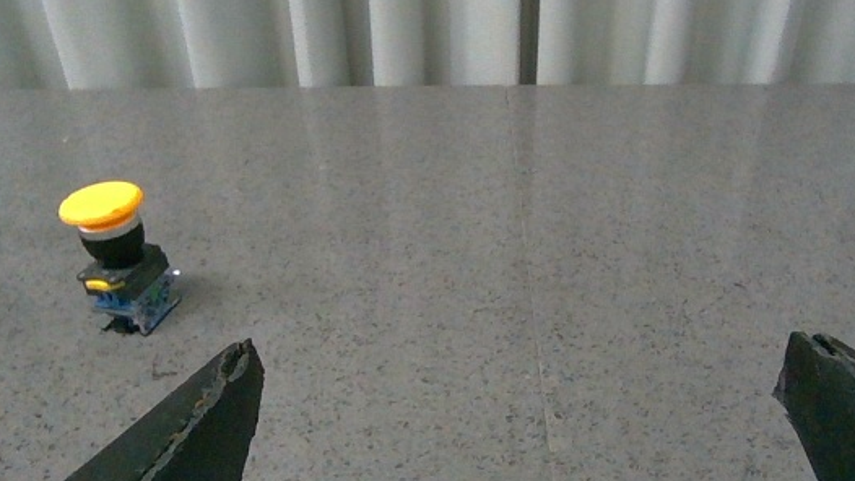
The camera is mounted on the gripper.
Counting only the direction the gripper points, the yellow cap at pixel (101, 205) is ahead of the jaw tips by 8.0in.
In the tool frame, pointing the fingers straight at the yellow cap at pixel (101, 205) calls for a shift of 7.2in left and 3.5in down.
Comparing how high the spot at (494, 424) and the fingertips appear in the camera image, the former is lower.
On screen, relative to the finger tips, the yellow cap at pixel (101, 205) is higher.
